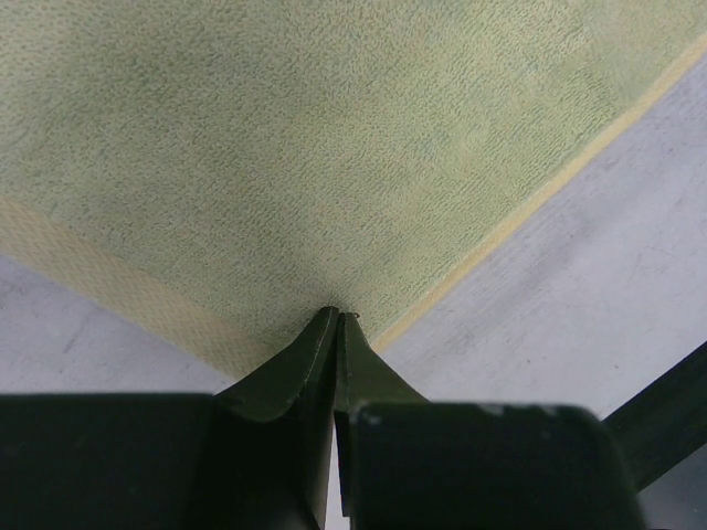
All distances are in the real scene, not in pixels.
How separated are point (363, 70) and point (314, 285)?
0.067 m

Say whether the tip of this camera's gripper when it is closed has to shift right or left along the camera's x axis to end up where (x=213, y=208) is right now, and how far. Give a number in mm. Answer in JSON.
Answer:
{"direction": "left", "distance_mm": 33}

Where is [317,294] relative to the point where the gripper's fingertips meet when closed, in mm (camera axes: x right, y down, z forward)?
(-6, -9, -4)

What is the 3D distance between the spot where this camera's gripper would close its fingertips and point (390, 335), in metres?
0.027

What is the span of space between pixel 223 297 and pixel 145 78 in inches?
2.52

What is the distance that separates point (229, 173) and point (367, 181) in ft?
0.131

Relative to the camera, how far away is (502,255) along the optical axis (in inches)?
6.42

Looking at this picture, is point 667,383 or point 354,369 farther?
point 667,383

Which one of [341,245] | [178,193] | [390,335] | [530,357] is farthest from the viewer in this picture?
[530,357]

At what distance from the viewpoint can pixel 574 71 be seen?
0.133 meters

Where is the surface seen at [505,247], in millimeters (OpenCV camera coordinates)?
(57, -8, 162)

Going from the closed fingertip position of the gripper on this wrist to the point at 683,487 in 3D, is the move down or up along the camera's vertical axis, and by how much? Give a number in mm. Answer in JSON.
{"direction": "down", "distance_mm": 168}

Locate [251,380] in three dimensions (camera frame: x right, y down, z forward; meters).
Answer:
(-0.020, 0.022, 0.086)

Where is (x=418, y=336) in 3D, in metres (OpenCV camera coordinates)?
(0.026, 0.026, 0.171)

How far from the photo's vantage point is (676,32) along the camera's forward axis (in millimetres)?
137

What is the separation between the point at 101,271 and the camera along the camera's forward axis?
119 mm

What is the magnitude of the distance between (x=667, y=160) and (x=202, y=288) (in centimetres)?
17.6

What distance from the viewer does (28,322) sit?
0.120 m

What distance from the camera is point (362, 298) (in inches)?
6.02

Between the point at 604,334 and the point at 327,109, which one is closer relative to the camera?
the point at 327,109

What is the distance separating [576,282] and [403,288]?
0.270ft

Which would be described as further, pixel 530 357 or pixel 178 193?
pixel 530 357

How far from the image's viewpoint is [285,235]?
0.131 m

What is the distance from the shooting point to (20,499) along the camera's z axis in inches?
1.14

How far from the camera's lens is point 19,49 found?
90 mm

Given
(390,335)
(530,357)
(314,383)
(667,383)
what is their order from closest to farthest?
1. (314,383)
2. (390,335)
3. (530,357)
4. (667,383)

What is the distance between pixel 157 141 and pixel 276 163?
30mm
